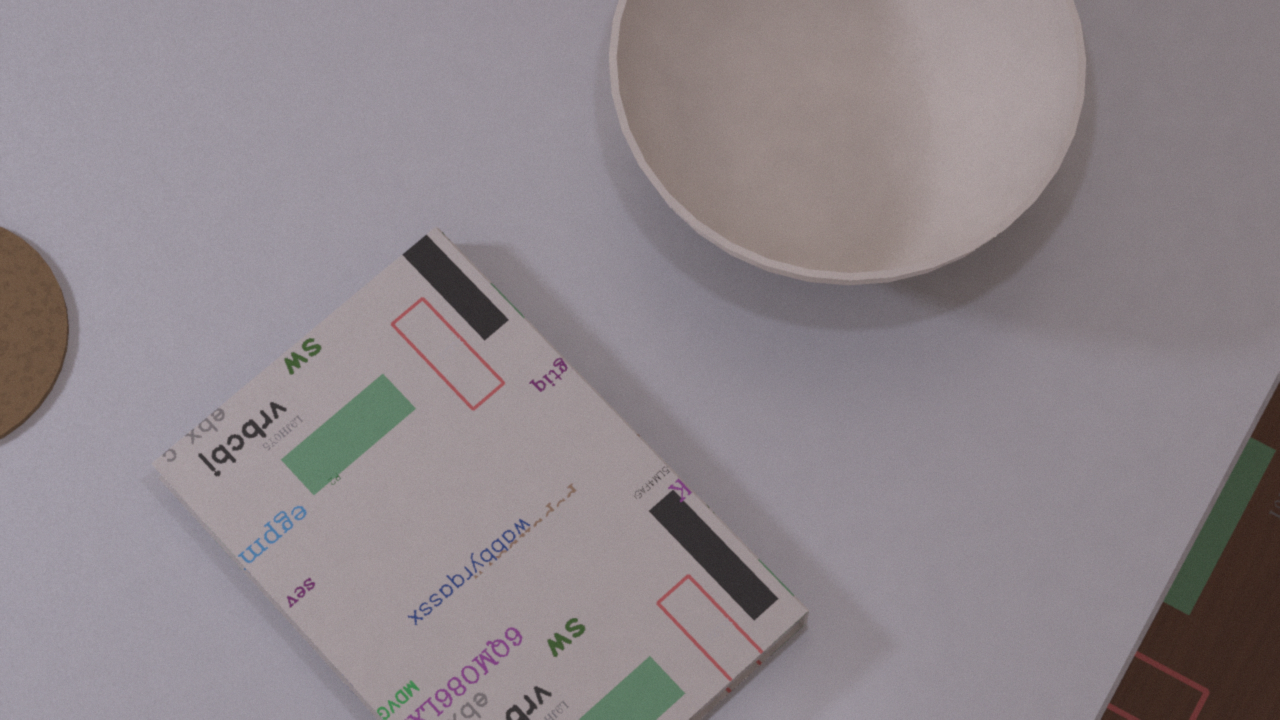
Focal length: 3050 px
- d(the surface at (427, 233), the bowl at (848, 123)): 0.6 ft
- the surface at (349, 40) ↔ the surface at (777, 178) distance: 0.6 ft
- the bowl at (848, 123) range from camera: 4.1 ft
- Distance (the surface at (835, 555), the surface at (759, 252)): 0.4 ft
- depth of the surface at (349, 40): 4.1 ft
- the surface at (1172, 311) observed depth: 4.0 ft
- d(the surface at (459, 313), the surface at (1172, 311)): 0.9 ft
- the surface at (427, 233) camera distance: 4.0 ft
